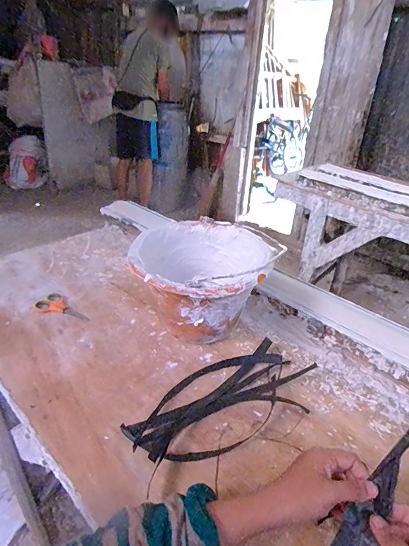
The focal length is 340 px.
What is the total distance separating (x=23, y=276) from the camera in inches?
31.83

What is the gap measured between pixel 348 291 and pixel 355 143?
935mm

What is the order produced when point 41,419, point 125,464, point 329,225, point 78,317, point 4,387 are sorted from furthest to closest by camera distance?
point 329,225 > point 78,317 > point 4,387 > point 41,419 > point 125,464

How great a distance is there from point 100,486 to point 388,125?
94.53 inches

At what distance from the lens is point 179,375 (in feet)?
1.912

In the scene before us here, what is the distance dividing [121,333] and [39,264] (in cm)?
33.5

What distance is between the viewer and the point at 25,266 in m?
0.848

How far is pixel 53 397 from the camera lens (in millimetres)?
539

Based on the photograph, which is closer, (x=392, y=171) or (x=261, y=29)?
(x=392, y=171)

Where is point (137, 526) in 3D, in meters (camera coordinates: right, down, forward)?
(-0.067, 0.253, 0.344)

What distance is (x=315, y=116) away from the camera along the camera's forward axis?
92.08 inches

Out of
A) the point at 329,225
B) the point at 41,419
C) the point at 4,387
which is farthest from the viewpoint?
the point at 329,225

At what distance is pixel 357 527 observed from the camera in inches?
13.60

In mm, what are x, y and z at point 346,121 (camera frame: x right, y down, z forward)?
(855, -907, 2067)

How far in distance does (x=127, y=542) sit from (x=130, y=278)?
1.871ft

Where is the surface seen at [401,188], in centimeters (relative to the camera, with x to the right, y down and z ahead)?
(82.5, -35.6, 144.0)

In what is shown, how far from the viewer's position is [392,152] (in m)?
2.150

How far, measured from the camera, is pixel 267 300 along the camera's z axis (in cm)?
74.0

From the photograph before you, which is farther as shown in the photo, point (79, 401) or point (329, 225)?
point (329, 225)

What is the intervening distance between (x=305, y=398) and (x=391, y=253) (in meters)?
2.103

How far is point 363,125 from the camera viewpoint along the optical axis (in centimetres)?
196.1

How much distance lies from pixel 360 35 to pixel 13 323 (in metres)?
2.220

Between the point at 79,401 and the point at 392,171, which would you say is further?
the point at 392,171
